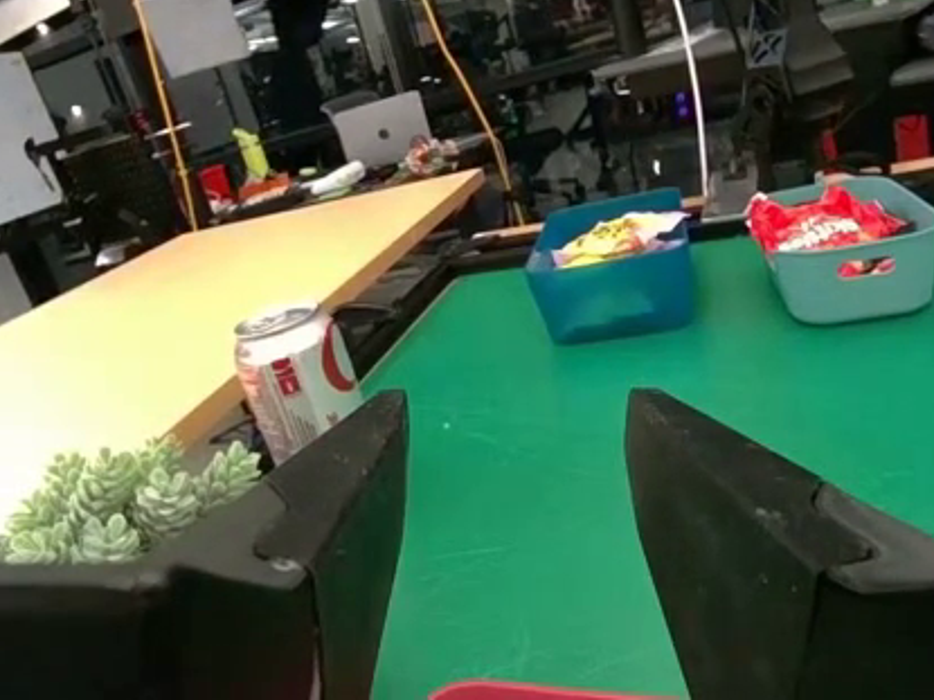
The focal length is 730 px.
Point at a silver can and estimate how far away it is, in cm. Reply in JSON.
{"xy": [295, 365], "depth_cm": 42.0}
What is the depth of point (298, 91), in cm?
301.2
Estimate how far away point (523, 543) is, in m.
0.376
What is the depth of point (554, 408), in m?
0.495
